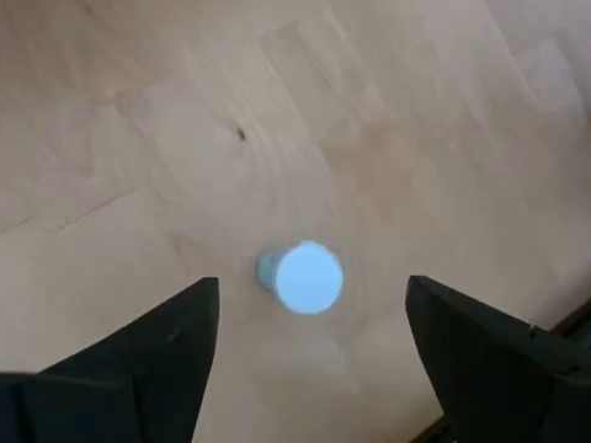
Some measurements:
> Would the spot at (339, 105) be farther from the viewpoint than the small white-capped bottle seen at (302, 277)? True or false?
true
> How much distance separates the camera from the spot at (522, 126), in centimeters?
25.0 cm
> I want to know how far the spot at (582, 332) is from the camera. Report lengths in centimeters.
23.1 cm
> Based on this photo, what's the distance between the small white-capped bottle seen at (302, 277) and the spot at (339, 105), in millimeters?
113 mm
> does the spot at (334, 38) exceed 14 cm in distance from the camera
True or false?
true
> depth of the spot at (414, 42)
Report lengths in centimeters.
23.4 cm
